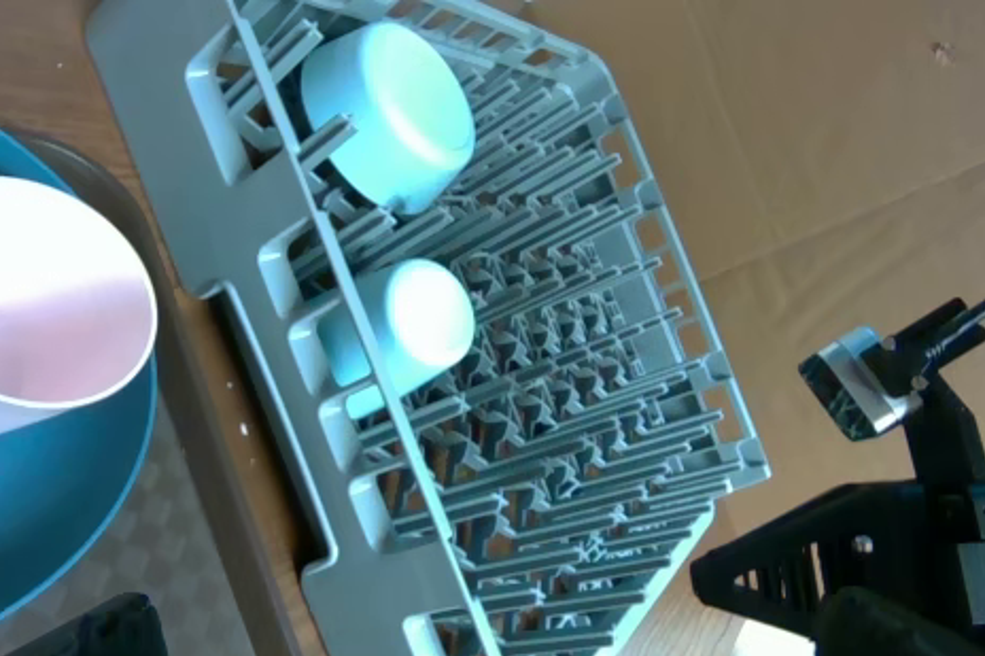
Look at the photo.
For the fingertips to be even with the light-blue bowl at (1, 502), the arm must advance 14 centimetres.
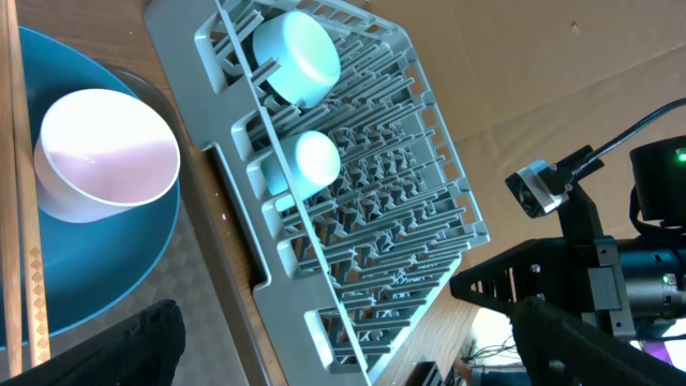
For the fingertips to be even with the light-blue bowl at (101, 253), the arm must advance 14 centimetres.
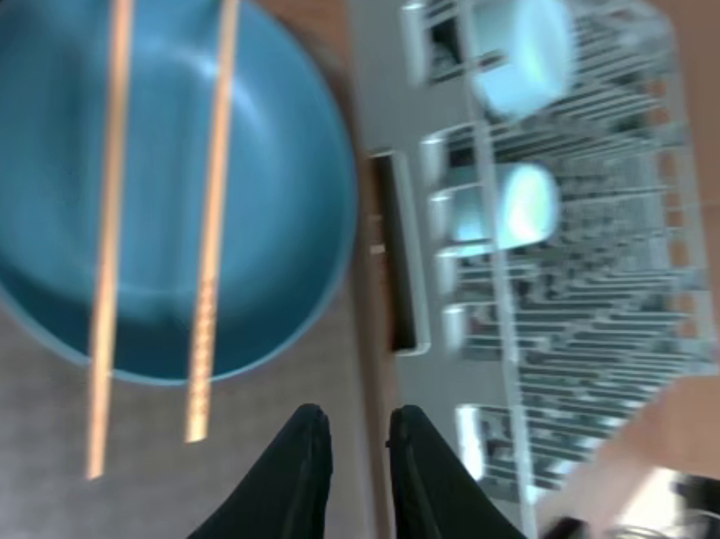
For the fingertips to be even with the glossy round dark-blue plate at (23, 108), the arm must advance 17 centimetres.
